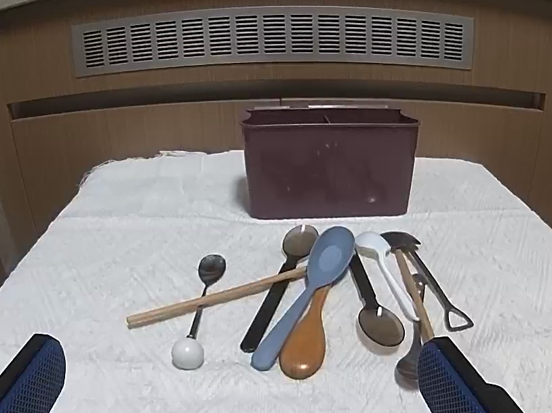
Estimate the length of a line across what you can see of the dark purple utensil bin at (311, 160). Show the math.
Physical span: about 17.8 cm
Opposite edges: (245, 164), (413, 160)
Span in pixels = sqrt((413 - 245)^2 + (164 - 160)^2) = 168 px
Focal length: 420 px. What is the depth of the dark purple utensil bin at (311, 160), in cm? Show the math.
Distance = focal length * physical span / span in pixels = 420 * 17.8 / 168 = 44.5 cm
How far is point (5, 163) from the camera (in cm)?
64.9
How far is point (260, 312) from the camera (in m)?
0.314
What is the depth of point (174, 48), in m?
0.550
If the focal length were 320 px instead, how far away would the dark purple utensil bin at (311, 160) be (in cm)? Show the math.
Distance = focal length * physical span / span in pixels = 320 * 17.8 / 168 = 33.9 cm
